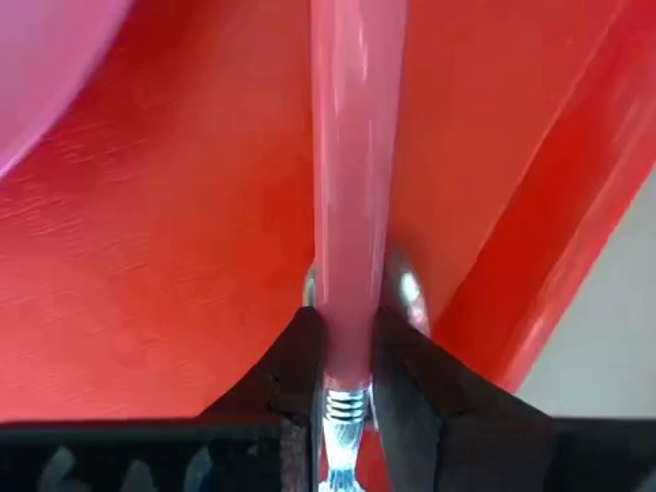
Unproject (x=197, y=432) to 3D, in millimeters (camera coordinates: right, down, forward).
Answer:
(-10, 15, 34)

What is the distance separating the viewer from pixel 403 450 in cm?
7.8

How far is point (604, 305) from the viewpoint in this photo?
7.11 inches

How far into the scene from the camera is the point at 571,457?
0.122ft

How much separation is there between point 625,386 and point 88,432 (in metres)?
0.216

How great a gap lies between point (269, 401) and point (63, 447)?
3.1 cm

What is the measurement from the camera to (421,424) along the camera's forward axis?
6.8 centimetres

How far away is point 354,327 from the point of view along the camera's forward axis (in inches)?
4.09

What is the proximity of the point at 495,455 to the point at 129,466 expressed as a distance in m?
0.037

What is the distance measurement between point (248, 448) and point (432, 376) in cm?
4.3

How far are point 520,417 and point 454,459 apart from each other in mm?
10

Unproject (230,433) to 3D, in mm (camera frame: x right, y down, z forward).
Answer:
(-8, 15, 34)

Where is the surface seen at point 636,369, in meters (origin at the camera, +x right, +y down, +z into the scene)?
(0.128, 0.052, 0.188)

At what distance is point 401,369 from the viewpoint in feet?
0.254

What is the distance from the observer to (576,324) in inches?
7.07

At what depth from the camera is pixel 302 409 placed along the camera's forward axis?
60 mm

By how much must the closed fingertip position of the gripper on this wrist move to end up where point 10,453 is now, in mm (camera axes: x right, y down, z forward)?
(-30, -4, -76)

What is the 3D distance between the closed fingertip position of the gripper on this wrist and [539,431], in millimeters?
70

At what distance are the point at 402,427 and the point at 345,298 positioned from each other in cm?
3.4

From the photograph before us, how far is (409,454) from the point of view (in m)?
0.075
